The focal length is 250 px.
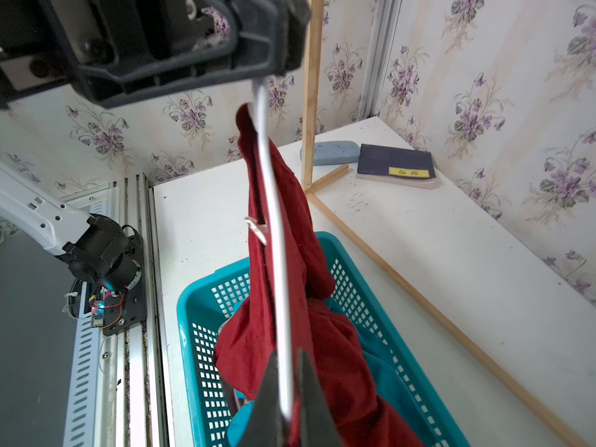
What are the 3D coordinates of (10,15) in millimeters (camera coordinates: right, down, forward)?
(-92, -61, 75)

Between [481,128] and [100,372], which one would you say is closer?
[100,372]

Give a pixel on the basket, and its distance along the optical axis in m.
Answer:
(205,348), 0.353 m

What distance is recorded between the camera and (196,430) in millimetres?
269

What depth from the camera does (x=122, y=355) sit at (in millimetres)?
414

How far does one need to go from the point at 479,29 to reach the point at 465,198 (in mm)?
322

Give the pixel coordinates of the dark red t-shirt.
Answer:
[294,216]

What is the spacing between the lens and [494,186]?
22.76 inches

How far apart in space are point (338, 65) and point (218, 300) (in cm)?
67.8

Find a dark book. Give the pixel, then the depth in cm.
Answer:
(393, 164), 65.9 cm

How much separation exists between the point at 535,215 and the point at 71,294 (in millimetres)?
924

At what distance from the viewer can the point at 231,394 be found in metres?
0.344

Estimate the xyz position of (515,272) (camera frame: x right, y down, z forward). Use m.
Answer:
(0.410, 0.086, 0.492)

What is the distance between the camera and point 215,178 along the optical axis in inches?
26.00

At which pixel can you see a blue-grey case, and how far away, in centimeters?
(329, 152), 66.8 centimeters

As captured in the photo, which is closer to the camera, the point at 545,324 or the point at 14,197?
the point at 14,197

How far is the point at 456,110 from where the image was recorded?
602 mm

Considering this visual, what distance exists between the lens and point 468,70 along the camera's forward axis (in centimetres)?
55.4

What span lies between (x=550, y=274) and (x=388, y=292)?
0.307 meters

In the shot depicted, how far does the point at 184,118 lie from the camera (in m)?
0.638

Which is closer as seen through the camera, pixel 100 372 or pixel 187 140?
pixel 100 372

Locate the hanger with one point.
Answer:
(276, 232)
